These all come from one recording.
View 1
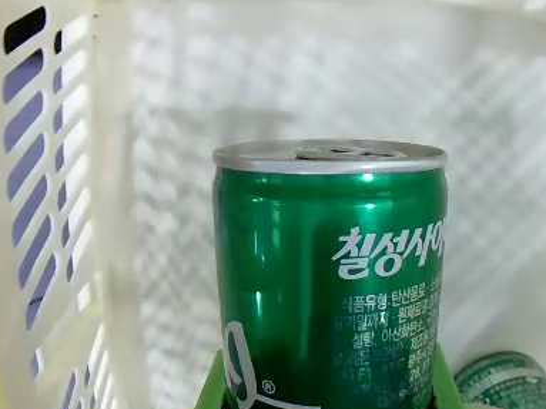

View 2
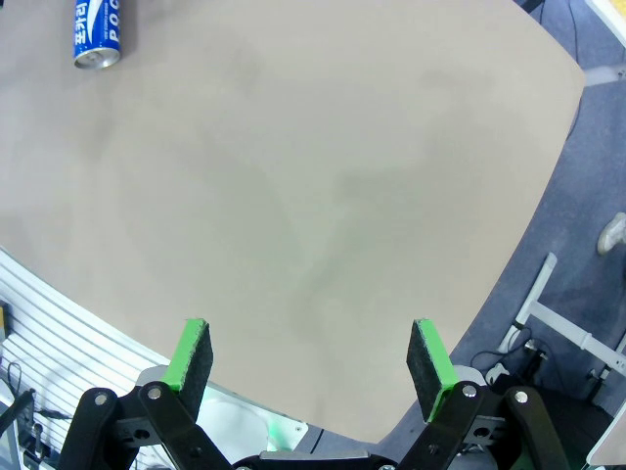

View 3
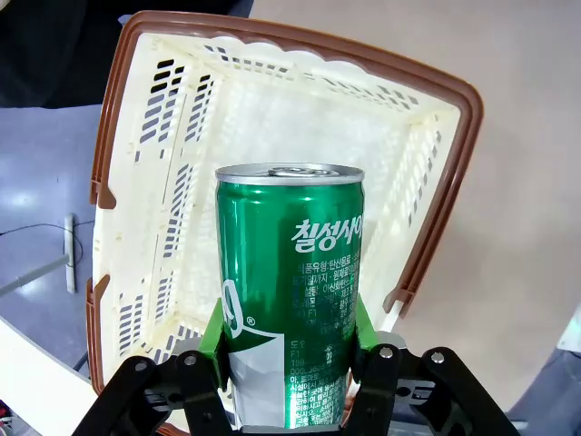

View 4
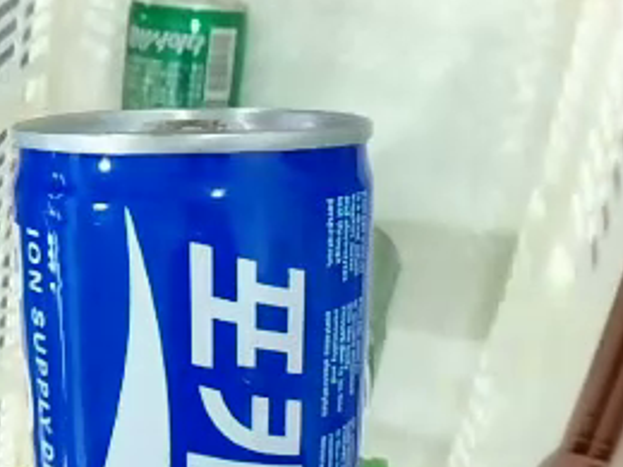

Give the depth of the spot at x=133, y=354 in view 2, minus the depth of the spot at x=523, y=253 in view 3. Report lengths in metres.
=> 0.126m
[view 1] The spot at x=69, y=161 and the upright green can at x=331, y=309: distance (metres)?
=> 0.097m
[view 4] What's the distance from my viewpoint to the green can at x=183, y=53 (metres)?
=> 0.347m
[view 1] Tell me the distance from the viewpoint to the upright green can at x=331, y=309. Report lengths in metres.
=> 0.096m
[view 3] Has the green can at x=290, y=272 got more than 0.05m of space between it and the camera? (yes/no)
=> yes
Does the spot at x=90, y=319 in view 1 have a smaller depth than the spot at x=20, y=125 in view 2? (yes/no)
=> yes
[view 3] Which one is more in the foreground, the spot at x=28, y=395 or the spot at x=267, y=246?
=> the spot at x=267, y=246
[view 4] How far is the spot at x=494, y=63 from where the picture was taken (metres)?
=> 0.377m
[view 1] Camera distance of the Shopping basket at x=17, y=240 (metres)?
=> 0.117m
